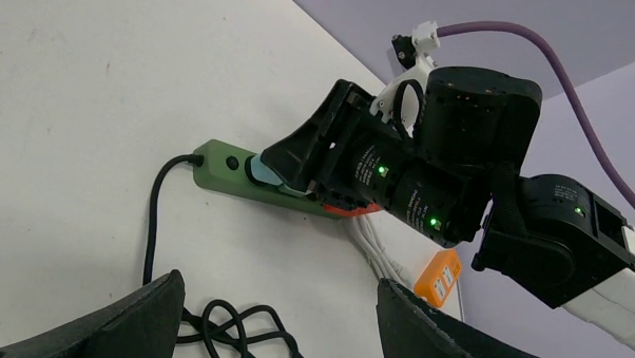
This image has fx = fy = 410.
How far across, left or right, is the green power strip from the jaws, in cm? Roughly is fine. left 8 cm
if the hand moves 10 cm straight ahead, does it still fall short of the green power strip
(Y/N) Y
